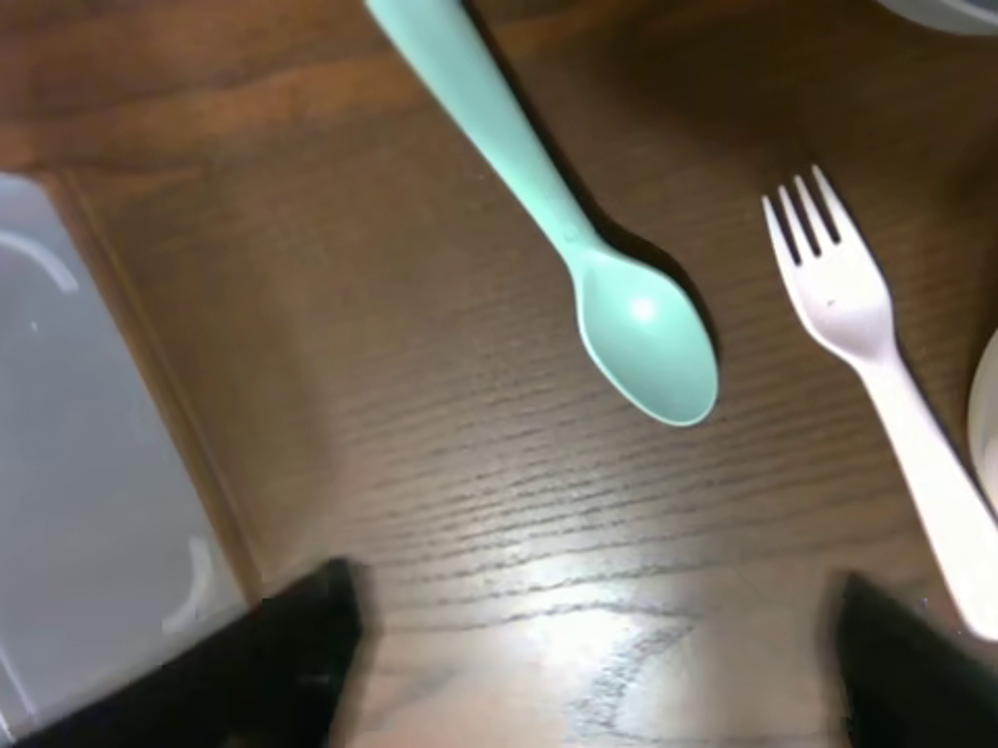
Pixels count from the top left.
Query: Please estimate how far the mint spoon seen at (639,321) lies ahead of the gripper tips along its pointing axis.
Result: 11.3 centimetres in the pointing direction.
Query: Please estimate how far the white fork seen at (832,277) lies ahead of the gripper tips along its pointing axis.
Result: 11.6 centimetres in the pointing direction.
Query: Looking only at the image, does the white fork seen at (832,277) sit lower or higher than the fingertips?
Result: The white fork seen at (832,277) is higher in the image.
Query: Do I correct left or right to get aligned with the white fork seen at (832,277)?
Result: Right for the white fork seen at (832,277).
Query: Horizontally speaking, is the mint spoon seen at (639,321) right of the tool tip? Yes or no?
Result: Yes
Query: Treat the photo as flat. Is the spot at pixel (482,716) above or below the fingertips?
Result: In the photo, the spot at pixel (482,716) is below the fingertips.
